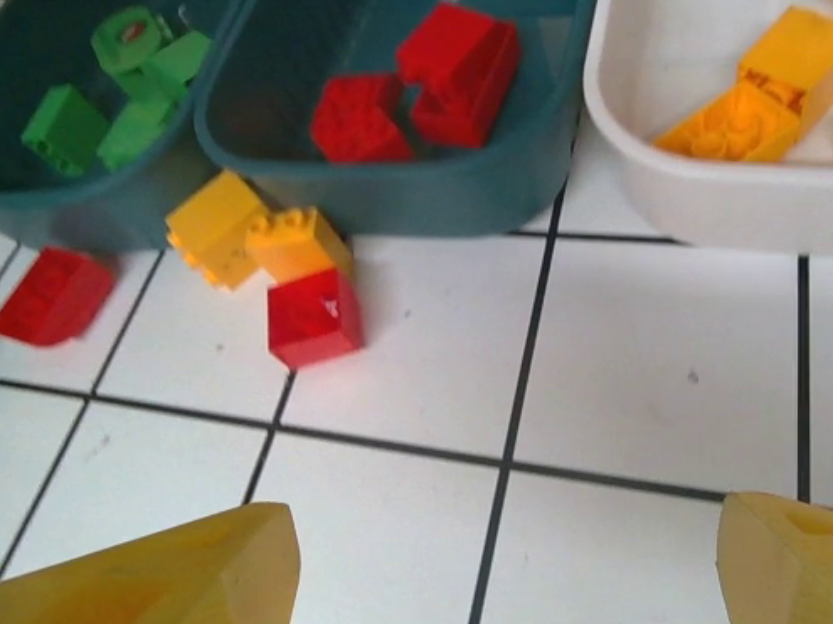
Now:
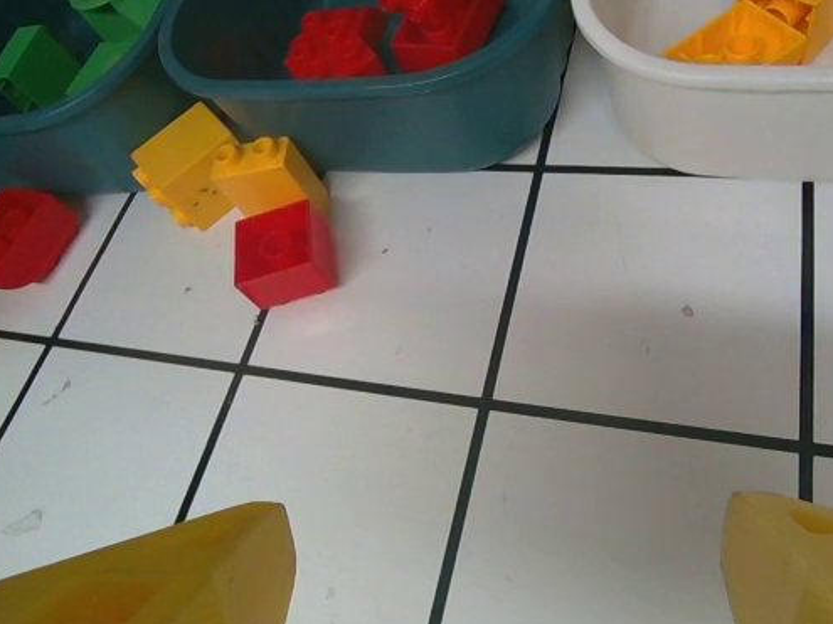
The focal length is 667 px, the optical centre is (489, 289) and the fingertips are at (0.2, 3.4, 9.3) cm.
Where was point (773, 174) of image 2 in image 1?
[770, 246]
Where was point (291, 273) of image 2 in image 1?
[321, 338]
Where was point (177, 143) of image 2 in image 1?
[210, 211]
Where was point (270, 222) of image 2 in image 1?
[300, 290]
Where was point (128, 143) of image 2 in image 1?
[162, 208]
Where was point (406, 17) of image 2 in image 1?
[425, 89]
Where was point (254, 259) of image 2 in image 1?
[287, 325]
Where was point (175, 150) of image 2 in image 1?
[208, 217]
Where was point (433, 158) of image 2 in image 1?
[452, 227]
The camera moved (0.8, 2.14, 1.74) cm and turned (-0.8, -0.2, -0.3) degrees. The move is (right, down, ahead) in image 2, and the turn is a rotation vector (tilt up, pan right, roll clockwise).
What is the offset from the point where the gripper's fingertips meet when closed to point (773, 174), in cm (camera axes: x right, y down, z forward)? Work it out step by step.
Same point in image 1: (770, 246)
Lens distortion: small
Without the rotation = (770, 246) rotated by (0.8, 0.2, 0.3) degrees = (773, 238)
Shift in y = 238 - 174 = 64 px
Pixels from centre = 238 - 289 = -51 px
Depth = (focal length × move down - pixels from centre × move ahead) / shift = (667 × 2.14 - (-51) × 1.74) / 64 = (1427.38 - (-88.74)) / 64 = 1516.12 / 64 = 23.7 cm
Right of the camera = (x - centre x) × depth / focal length = (773 - 489) × 23.7 / 667 = 10.1 cm
Down from the camera = (y - centre y) × depth / focal length = (174 - 289) × 23.7 / 667 = -4.1 cm
From the fingertips = (right, down, depth) - fingertips = (10.1, -4.1, 23.7) - (0.2, 3.4, 9.3) = (9.9, -7.5, 14.4) cm
If I closed now, would that point be between the fingertips? no
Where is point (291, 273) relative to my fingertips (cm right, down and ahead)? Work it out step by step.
Same point in image 1: (321, 338)
Lens distortion: small
Without the rotation = (321, 338) rotated by (0.8, 0.2, 0.3) degrees = (323, 328)
Shift in y = 328 - 273 = 55 px
Pixels from centre = 328 - 289 = 39 px
Depth = (focal length × move down - pixels from centre × move ahead) / shift = (667 × 2.14 - 39 × 1.74) / 55 = (1427.38 - 67.86) / 55 = 1359.52 / 55 = 24.7 cm
Right of the camera = (x - centre x) × depth / focal length = (291 - 489) × 24.7 / 667 = -7.3 cm
Down from the camera = (y - centre y) × depth / focal length = (273 - 289) × 24.7 / 667 = -0.6 cm
From the fingertips = (right, down, depth) - fingertips = (-7.3, -0.6, 24.7) - (0.2, 3.4, 9.3) = (-7.5, -4.0, 15.4) cm
If I closed now, would that point be between the fingertips? no
